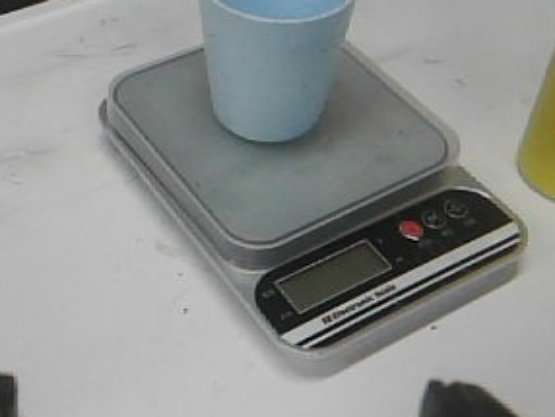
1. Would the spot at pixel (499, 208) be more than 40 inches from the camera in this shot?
no
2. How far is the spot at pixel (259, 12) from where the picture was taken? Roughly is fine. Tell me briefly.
Measured from the camera, the spot at pixel (259, 12) is 19 inches away.
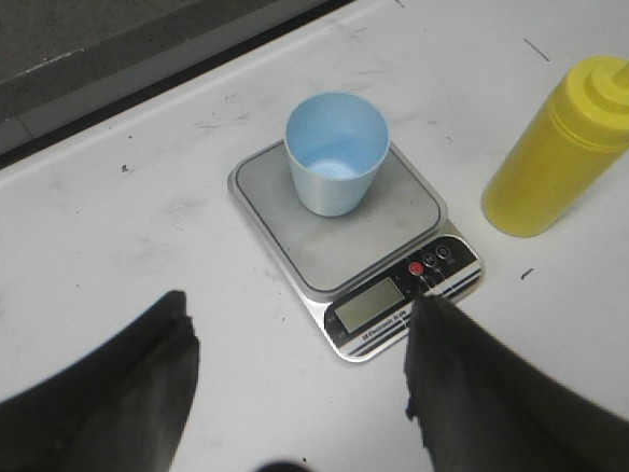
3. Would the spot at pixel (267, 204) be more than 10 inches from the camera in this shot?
yes
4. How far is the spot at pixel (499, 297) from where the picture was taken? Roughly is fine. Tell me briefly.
Measured from the camera, the spot at pixel (499, 297) is 18 inches away.
